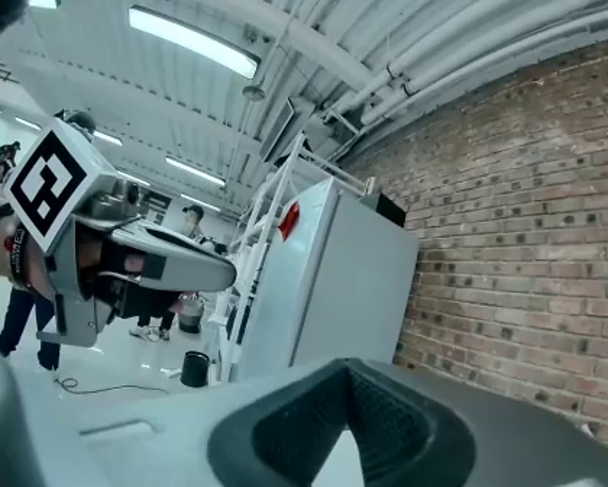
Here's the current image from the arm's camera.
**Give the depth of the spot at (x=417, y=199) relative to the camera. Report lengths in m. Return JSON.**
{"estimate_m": 1.170}

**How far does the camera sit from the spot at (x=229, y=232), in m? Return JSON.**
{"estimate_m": 6.048}

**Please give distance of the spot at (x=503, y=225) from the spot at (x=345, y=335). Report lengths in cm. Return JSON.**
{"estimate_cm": 77.9}

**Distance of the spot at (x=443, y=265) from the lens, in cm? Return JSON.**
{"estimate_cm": 87.6}

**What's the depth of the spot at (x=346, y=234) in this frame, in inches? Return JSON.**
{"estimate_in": 31.0}

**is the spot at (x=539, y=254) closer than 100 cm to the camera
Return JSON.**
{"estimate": true}

